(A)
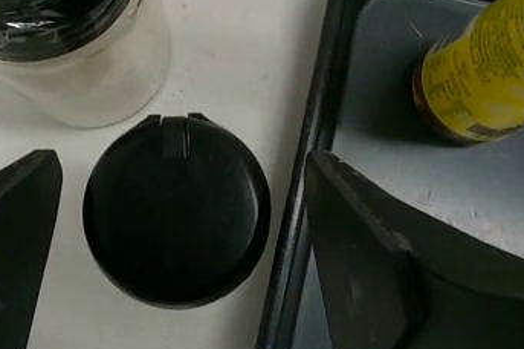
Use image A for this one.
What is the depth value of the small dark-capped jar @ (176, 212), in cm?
Approx. 12.6 centimeters.
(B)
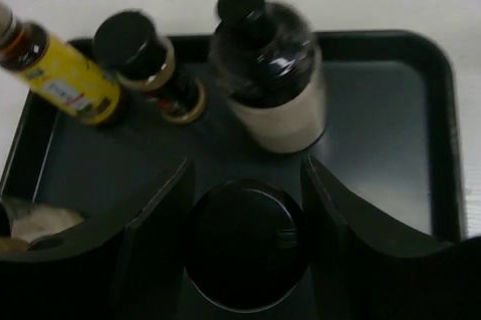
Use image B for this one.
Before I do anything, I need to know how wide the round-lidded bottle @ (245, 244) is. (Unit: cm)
Approx. 3.5 centimeters.
